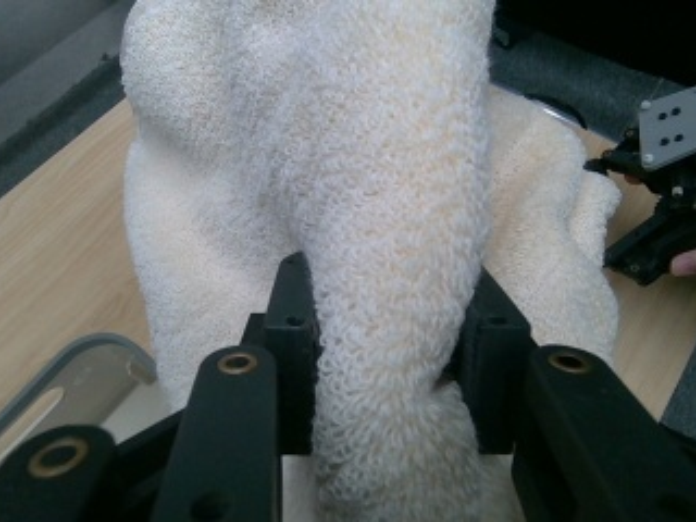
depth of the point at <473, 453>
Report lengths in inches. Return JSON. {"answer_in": 3.1}
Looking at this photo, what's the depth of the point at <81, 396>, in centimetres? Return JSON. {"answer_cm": 32.8}
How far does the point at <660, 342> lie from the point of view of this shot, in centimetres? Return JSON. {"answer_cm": 38.5}
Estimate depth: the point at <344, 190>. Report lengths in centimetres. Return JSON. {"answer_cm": 8.3}
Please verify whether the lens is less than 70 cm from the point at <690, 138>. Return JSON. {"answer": true}
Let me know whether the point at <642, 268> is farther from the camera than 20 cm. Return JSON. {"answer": true}
